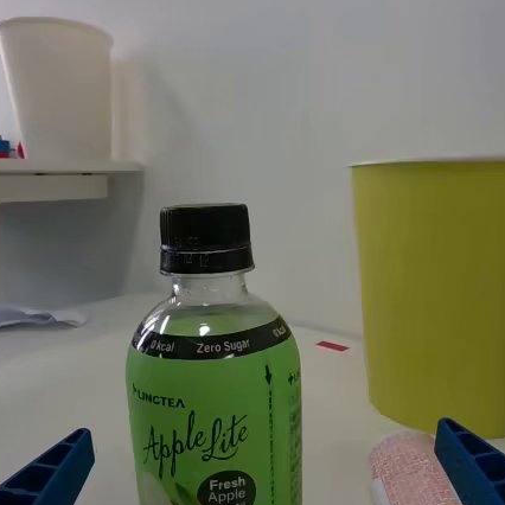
Prompt: Which has the larger distance to the camera, the white bucket or the bottle?
A: the bottle
B: the white bucket
Response: B

Prompt: how wide would u say the white bucket is
A: 77.3 cm
B: 164.6 cm
C: 36.3 cm
D: 17.0 cm
Response: D

